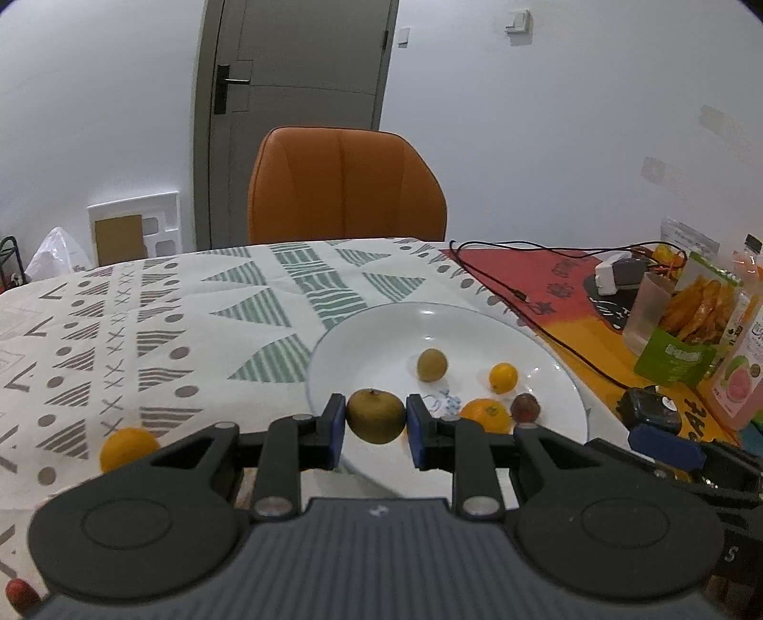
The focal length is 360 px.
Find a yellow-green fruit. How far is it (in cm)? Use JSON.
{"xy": [375, 412], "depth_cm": 13.0}
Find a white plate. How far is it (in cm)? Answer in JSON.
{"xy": [372, 349], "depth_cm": 29.0}
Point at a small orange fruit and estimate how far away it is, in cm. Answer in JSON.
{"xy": [504, 377], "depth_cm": 27.8}
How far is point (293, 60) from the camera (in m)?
1.269
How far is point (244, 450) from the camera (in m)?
0.089
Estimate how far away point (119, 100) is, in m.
0.999
